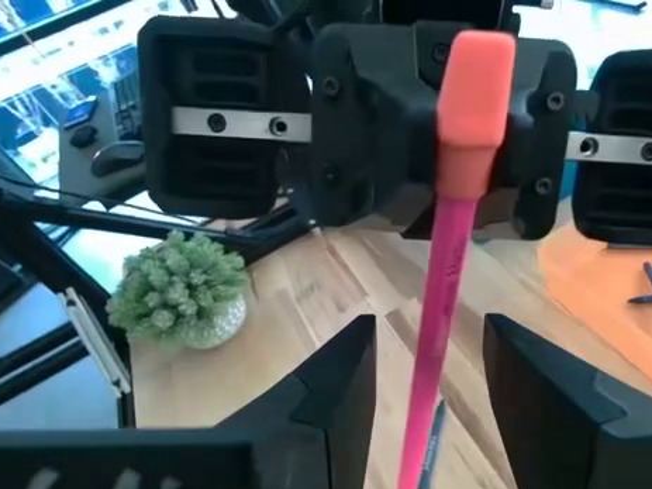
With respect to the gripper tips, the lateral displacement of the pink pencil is 0.6 cm right.
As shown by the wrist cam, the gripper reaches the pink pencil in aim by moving up.
